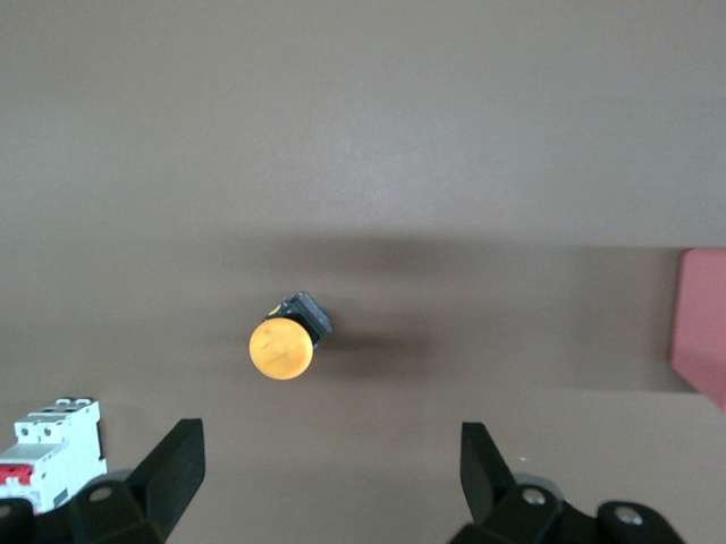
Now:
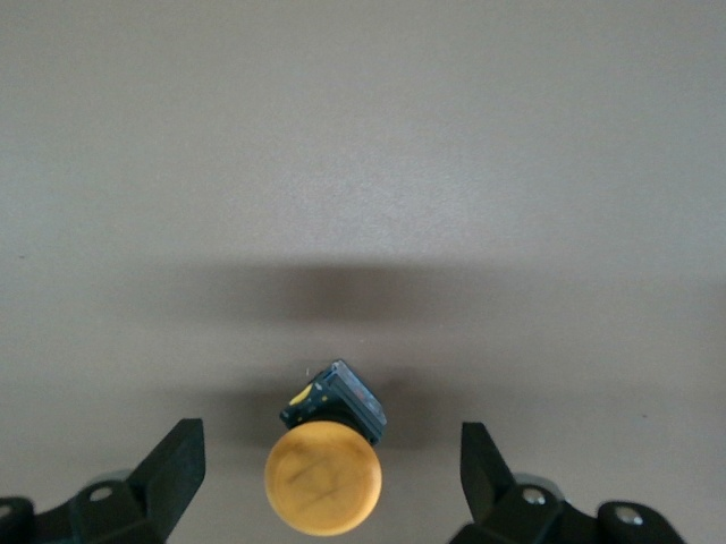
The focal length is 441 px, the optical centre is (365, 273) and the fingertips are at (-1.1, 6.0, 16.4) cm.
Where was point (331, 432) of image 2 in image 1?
[285, 323]
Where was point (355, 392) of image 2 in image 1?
[311, 311]
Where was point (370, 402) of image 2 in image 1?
[321, 318]
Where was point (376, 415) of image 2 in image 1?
[323, 325]
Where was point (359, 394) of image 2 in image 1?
[313, 313]
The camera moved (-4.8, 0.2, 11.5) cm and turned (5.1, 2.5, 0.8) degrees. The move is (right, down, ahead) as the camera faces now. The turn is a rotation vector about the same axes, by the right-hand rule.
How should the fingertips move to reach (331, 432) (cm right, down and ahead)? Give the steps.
In image 1: (285, 323)
Lens distortion: small
With the camera's turn undone = (285, 323) rotated by (-5.1, -2.5, -0.8) degrees = (265, 365)
Parallax in y = 365 - 432 = -67 px
Pixels from centre = 365 - 273 = 92 px
Depth = (focal length · move down - pixels from centre · move ahead) / parallax = (441 · 0.2 - 92 · 11.5) / (-67) = (88.2 - 1058) / (-67) = -969.8 / (-67) = 14.5 cm
Right of the camera = (x - centre x) · depth / focal length = (331 - 365) · 14.5 / 441 = -1.1 cm
Down from the camera = (y - centre y) · depth / focal length = (432 - 273) · 14.5 / 441 = 5.2 cm
Offset = (right, down, depth) - fingertips = (-1.1, 5.2, 14.5) - (-1.1, 6.0, 16.4) = (0.0, -0.8, -1.9) cm
If I closed now, would that point be between the fingertips? yes
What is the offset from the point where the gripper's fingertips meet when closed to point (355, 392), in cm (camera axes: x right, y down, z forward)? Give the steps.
In image 1: (311, 311)
Lens distortion: small
With the camera's turn undone = (311, 311) rotated by (-5.1, -2.5, -0.8) degrees = (291, 352)
Parallax in x = 291 - 355 = -64 px
Pixels from centre = 291 - 365 = -74 px
Depth = (focal length · move right - pixels from centre · move ahead) / parallax = (441 · (-4.8) - (-74) · 11.5) / (-64) = (-2116.8 - (-851)) / (-64) = -1265.8 / (-64) = 19.8 cm
Right of the camera = (x - centre x) · depth / focal length = (355 - 365) · 19.8 / 441 = -0.4 cm
Down from the camera = (y - centre y) · depth / focal length = (392 - 273) · 19.8 / 441 = 5.3 cm
Offset = (right, down, depth) - fingertips = (-0.4, 5.3, 19.8) - (-1.1, 6.0, 16.4) = (0.7, -0.7, 3.4) cm
If I closed now, would that point be between the fingertips? no
